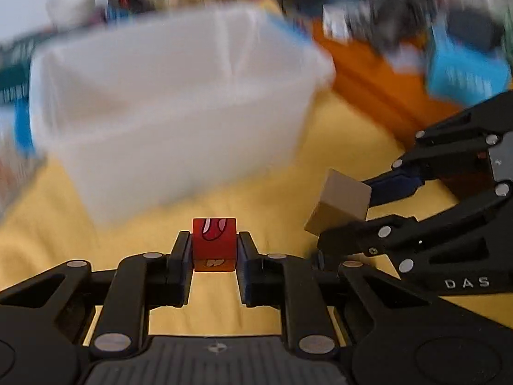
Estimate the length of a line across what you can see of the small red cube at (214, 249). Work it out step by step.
Physical span ~ 2.4 cm
Edges: (214, 218), (214, 272)
Span in the image = 272 - 218 = 54 px
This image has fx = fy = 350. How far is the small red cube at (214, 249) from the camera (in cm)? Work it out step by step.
Distance from the camera = focal length * physical span / span in the image = 350 * 2.4 / 54 = 15.6 cm
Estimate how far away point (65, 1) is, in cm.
55.8
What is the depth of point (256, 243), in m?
0.310
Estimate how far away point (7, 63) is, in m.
0.514
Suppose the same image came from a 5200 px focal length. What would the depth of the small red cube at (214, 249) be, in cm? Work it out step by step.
Distance from the camera = focal length * physical span / span in the image = 5200 * 2.4 / 54 = 231.1 cm
